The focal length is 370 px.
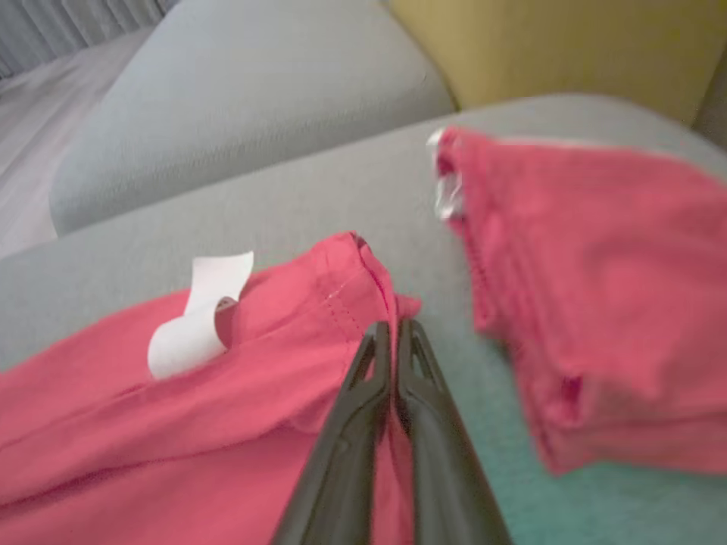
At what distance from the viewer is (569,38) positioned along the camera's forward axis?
1.241 feet

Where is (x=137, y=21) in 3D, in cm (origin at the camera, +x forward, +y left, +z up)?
(290.6, 164.5, 183.0)

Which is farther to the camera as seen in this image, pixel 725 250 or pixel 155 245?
pixel 155 245

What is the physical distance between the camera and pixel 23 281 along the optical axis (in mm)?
289

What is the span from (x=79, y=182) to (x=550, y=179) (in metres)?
0.55

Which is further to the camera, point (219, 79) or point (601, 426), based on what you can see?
point (219, 79)

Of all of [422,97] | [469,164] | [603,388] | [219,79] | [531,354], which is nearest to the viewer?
[603,388]

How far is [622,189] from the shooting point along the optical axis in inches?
5.81

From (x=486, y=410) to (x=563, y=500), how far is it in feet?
0.13

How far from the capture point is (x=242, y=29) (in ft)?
2.21

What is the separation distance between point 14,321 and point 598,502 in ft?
1.13

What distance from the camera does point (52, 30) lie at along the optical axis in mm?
2854

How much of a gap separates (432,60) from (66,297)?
51.2 cm

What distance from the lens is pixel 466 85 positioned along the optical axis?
47.6 centimetres

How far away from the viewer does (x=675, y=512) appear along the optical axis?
10.6cm

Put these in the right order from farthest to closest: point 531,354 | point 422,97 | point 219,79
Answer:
point 219,79 → point 422,97 → point 531,354

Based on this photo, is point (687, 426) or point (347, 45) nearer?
point (687, 426)

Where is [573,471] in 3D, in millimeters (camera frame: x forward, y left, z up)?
(121, -74, -70)

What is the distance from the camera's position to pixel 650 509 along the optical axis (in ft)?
0.36

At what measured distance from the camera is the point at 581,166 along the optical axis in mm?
151

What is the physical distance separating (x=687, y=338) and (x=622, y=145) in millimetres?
205

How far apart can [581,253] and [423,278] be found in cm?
8.3

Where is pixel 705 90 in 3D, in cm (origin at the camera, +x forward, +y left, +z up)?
(44.8, -43.4, 23.4)
